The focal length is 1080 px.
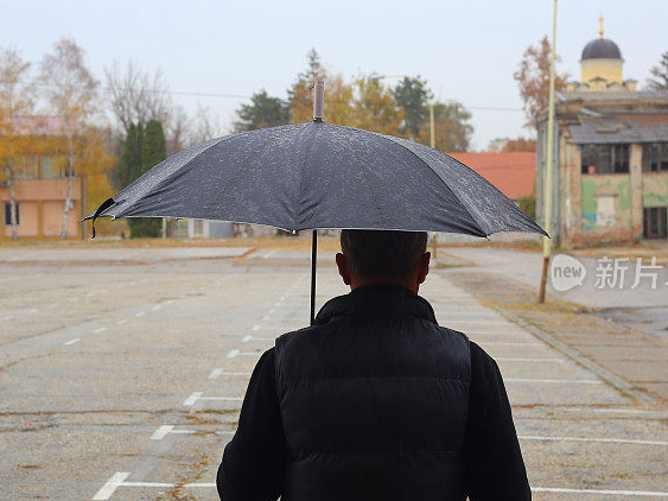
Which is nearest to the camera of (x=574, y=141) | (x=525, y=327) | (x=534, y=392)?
(x=534, y=392)

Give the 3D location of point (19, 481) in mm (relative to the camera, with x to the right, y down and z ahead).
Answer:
(-2105, 1545, 7227)

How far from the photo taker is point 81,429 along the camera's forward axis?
30.0 feet

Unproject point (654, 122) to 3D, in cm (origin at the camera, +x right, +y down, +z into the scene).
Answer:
(1809, -720, 6120)

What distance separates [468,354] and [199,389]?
905 centimetres

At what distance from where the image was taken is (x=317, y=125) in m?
3.40

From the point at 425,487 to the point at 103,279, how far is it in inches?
1303

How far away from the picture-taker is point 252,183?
319 centimetres

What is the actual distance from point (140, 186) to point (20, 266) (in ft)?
138

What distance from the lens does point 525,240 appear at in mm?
69530

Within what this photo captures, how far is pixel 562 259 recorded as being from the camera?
124ft

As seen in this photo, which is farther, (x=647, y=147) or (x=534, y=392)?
(x=647, y=147)

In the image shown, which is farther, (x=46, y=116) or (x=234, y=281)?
(x=46, y=116)

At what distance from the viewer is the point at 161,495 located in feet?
22.6

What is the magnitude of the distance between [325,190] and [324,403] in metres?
0.70

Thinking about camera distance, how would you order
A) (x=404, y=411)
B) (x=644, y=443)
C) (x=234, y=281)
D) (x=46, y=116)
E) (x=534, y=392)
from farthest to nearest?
(x=46, y=116), (x=234, y=281), (x=534, y=392), (x=644, y=443), (x=404, y=411)

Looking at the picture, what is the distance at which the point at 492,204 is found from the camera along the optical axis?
346cm

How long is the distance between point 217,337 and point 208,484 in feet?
31.9

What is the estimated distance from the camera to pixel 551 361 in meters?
14.7

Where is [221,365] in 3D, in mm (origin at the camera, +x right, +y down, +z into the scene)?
(-1414, 1436, 13559)

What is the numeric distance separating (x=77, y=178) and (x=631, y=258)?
41.6m

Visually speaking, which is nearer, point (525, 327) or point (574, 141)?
point (525, 327)

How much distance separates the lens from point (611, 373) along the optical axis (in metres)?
13.5
